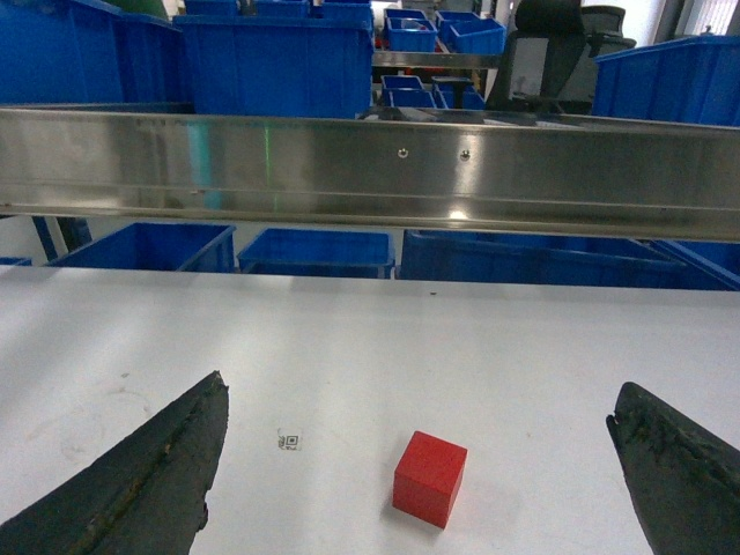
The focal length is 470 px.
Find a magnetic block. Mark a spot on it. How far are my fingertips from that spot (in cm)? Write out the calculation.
Where the fingertips would meet: at (421, 393), depth: about 10.1 cm
Magnetic block: at (430, 476), depth: about 27.4 cm
Ahead = object depth - fingertip depth = 27.4 - 10.1 = 17.3 cm
Right of the fingertips: about 2.1 cm
Down from the fingertips: about 8.9 cm
Total distance = sqrt(ahead^2 + right^2 + down^2) = sqrt(17.3^2 + 2.1^2 + 8.9^2) = 19.6 cm
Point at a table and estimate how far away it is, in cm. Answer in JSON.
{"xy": [486, 348], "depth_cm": 44.0}
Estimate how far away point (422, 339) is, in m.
0.449
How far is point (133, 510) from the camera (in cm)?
6.7
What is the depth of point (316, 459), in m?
0.325
